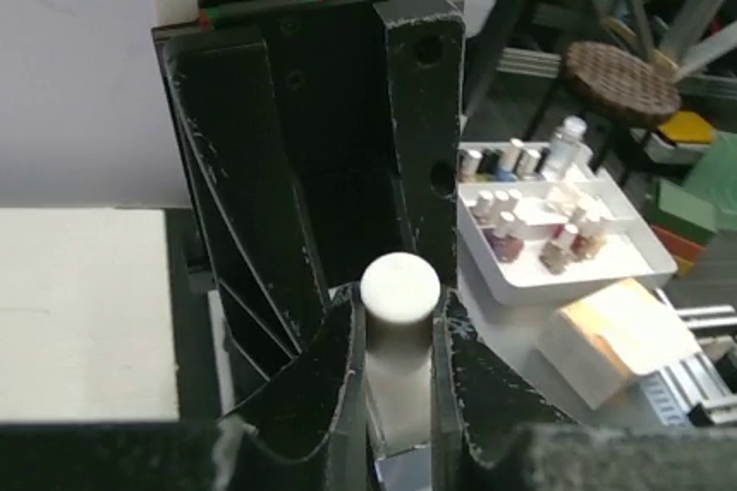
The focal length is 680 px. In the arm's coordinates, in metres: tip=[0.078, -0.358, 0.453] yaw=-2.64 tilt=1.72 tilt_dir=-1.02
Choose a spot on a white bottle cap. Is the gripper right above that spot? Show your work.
White bottle cap: pixel (401, 292)
Where the gripper would land: (401, 303)
Error right in the picture ≈ -0.003 m
Error up in the picture ≈ -0.008 m
Picture right, in the arm's axes = (cos(yaw), sin(yaw)) = (cos(-2.64), sin(-2.64)) = (-0.877, -0.481)
Picture up, in the arm's axes = (-sin(yaw), cos(yaw)) = (0.481, -0.877)
Move = error right * picture right + error up * picture up = -0.003 * (-0.877, -0.481) + (-0.008) * (0.481, -0.877) = (-0.001, 0.008) m
New position = tip + move = (0.078, -0.358) + (-0.001, 0.008) = (0.077, -0.350) m
Length of the move = sqrt((-0.001)^2 + 0.008^2) = 0.008 m
Lined up (within 0.02 m)? 0.008 < 0.02, so yes
